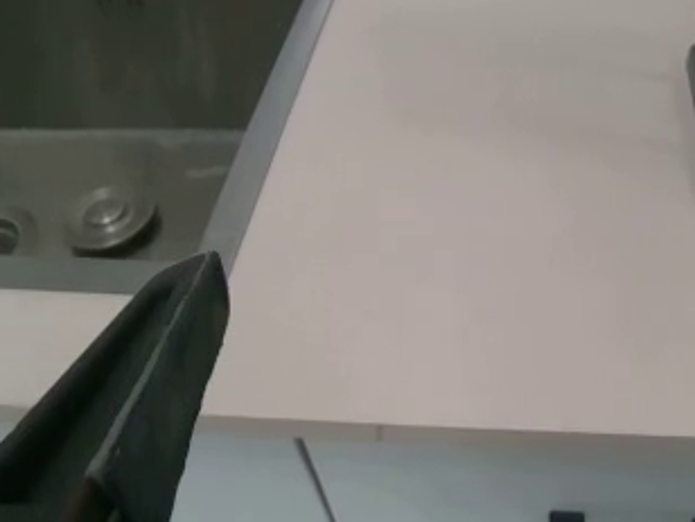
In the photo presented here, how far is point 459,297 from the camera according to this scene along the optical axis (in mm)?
365

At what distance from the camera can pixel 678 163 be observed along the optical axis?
41.6 centimetres

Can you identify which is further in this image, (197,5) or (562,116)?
(197,5)

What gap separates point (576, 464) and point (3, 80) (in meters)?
0.681

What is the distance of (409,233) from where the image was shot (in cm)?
40.0

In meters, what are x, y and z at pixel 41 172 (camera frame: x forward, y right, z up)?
(0.775, -0.296, 0.084)

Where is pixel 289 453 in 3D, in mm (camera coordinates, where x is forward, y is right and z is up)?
(376, -28, -98)

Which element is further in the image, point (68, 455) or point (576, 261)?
point (576, 261)

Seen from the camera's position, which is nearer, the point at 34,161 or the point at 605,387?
the point at 605,387

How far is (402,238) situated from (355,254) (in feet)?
0.089

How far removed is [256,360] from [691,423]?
200 mm

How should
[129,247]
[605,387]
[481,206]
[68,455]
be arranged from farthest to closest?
1. [129,247]
2. [481,206]
3. [605,387]
4. [68,455]

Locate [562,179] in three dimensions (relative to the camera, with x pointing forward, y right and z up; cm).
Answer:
(41.7, 12.5, 4.7)

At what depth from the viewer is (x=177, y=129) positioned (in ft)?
2.554

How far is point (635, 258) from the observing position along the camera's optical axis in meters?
0.369

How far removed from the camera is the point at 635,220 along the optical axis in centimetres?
38.7

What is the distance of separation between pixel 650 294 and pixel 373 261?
0.143m

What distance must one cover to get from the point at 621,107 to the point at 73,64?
53.4 cm

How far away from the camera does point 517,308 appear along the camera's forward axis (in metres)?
0.355

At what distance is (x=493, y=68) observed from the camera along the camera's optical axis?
50.3cm

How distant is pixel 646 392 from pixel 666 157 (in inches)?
6.78

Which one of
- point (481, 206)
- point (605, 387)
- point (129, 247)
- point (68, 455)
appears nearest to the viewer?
point (68, 455)

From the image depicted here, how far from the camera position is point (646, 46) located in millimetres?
504
